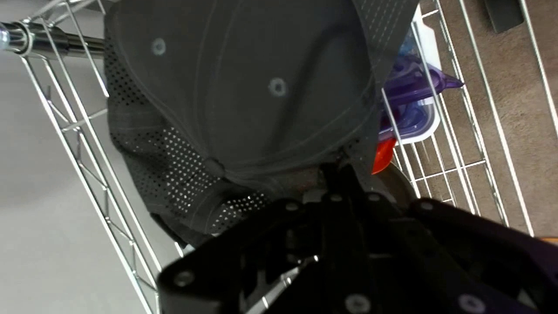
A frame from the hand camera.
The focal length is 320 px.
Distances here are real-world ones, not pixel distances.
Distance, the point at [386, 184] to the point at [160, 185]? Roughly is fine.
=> They're about 16 inches apart.
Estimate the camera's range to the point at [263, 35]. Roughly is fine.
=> I'd estimate 6 inches.
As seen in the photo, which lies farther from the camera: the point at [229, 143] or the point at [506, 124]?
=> The point at [506, 124] is further away.
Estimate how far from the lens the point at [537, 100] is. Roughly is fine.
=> It's about 43 inches away.
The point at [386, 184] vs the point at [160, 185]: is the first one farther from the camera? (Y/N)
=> Y.
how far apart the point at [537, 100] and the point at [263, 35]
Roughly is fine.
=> About 50 inches, straight-line.
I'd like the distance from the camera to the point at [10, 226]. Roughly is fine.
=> I'd estimate 20 inches.
